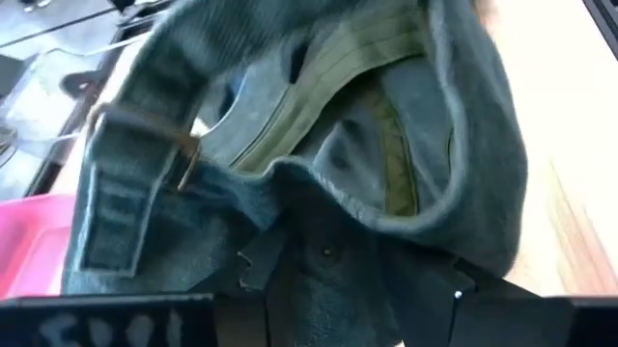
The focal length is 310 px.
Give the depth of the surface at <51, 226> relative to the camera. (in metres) 0.418m
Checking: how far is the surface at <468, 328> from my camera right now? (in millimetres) 57mm
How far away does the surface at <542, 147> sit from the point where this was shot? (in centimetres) 26.7cm
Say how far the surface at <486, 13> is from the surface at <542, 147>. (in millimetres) 189mm
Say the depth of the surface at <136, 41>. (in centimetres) 59.7cm
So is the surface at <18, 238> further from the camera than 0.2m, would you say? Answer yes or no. yes
